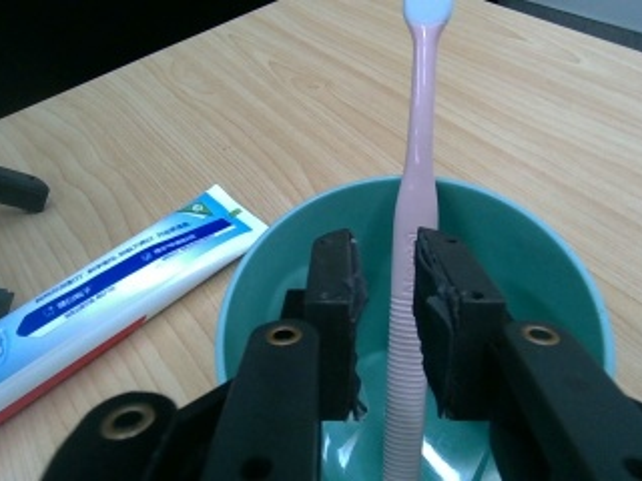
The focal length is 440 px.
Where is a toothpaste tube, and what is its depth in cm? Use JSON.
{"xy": [21, 355], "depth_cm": 18.5}
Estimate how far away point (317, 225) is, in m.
0.128
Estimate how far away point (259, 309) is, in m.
0.118
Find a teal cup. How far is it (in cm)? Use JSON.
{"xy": [532, 265], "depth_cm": 11.7}
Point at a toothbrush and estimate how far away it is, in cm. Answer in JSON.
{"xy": [408, 393], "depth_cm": 10.8}
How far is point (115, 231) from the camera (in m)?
0.266
